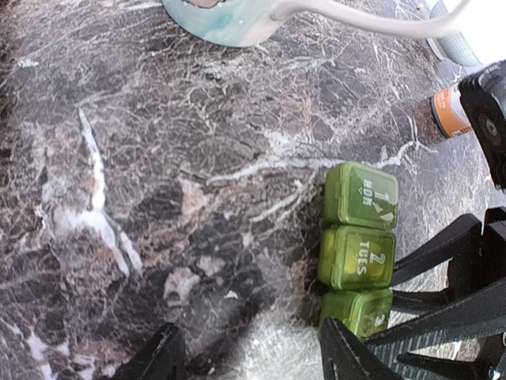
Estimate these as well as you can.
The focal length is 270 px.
the green pill box at <360, 193> above/below tool axis (wrist cam) (m; positive means down): -0.039
axial distance tip to the green pill box at <360, 193> (m): 0.044
the green pill box at <360, 193> left-right offset (m; count right as positive): +0.050
